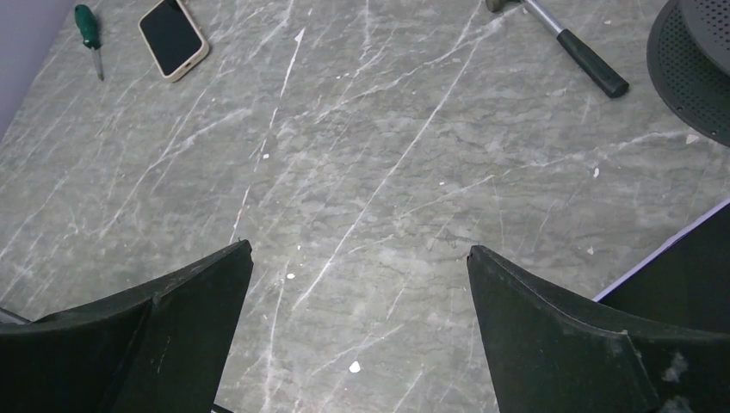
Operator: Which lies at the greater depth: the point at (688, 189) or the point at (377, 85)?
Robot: the point at (377, 85)
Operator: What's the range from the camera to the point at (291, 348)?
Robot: approx. 34.6 centimetres
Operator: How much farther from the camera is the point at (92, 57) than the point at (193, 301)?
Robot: approx. 48.6 centimetres
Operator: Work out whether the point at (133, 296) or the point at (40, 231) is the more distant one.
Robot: the point at (40, 231)
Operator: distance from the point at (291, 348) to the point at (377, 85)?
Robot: approx. 28.2 centimetres
